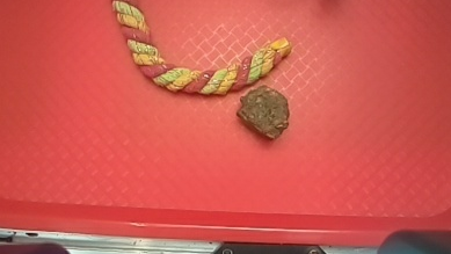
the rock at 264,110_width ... 1.4 inches
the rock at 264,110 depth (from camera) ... 10.3 inches
